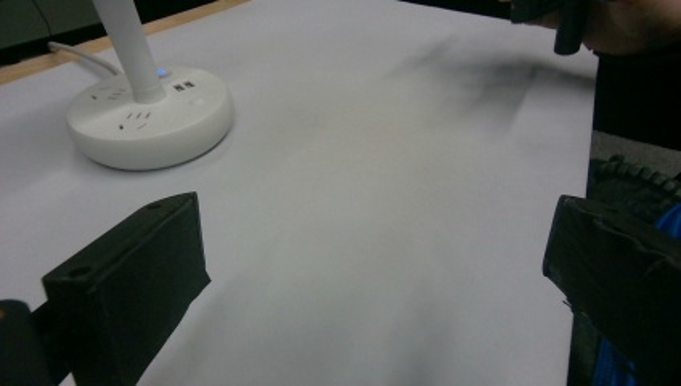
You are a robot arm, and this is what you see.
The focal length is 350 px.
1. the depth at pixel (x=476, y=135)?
I'd estimate 0.296 m.
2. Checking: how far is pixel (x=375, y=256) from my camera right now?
Pixel (x=375, y=256) sits about 0.202 m away.
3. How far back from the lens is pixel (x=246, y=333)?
It's roughly 0.167 m from the lens.
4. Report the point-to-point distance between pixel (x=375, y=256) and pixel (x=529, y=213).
Approximately 0.112 m.
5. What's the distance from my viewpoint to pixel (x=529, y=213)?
Roughly 0.231 m.
